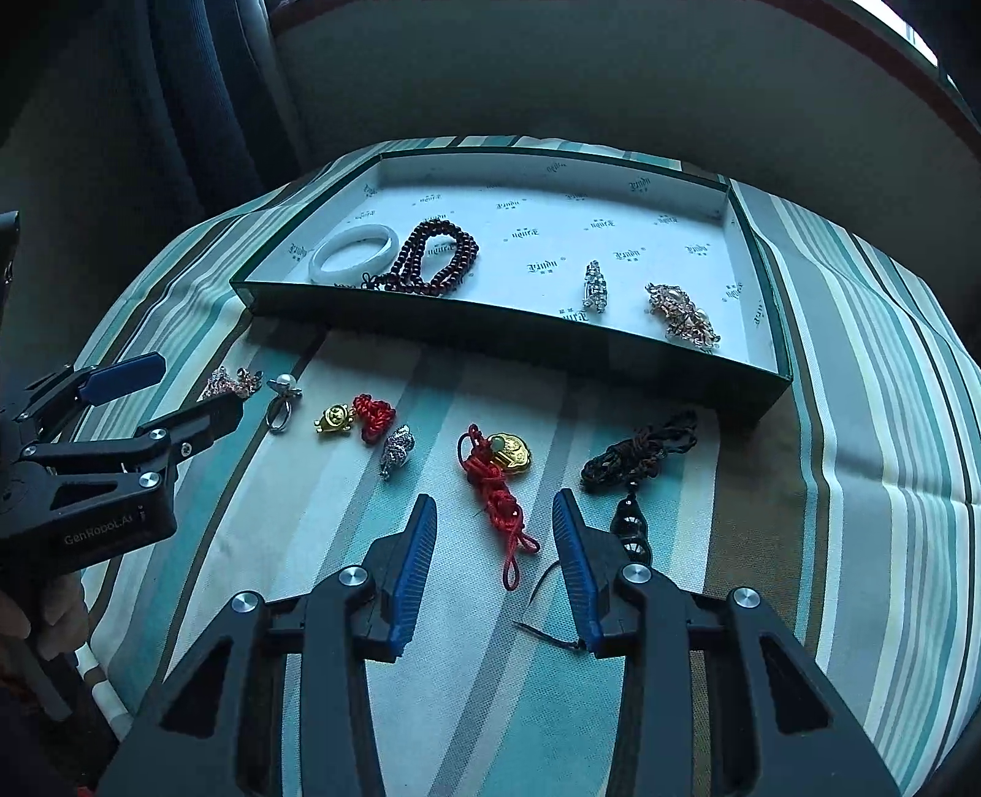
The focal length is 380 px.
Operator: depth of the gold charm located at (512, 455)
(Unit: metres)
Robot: approximately 0.151 metres
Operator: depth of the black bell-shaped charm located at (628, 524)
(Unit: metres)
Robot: approximately 0.125 metres
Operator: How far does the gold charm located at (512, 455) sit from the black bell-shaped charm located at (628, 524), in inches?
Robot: approximately 2.1 inches
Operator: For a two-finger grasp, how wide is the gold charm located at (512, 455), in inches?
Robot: approximately 0.6 inches
